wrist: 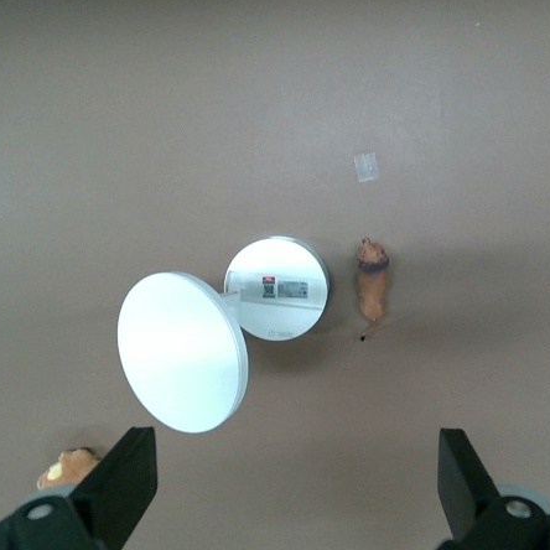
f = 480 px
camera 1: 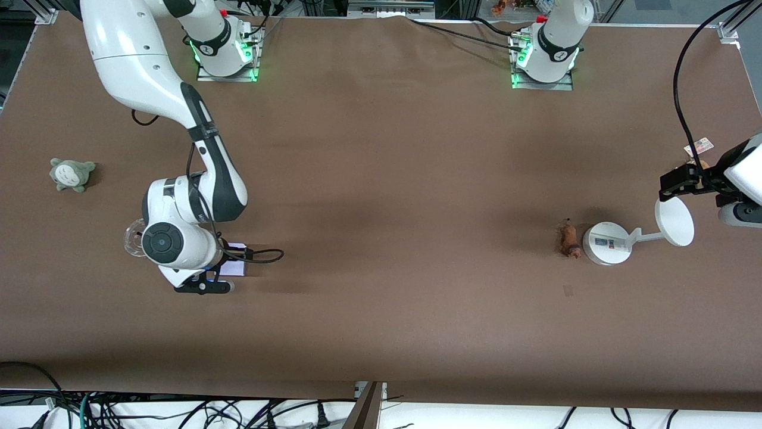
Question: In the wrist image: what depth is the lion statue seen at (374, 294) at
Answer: 20.1 inches

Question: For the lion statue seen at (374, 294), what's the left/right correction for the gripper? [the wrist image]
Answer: right by 2.3 inches

